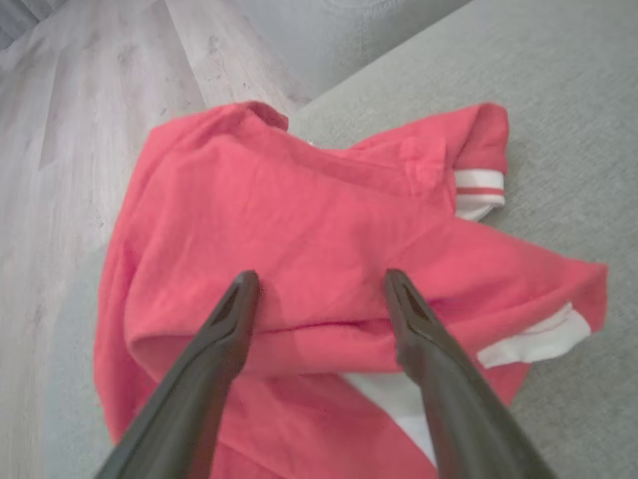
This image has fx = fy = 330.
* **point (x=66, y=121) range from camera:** 136.5 cm
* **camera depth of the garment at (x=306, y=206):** 11.4 cm
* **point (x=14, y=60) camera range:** 217.4 cm
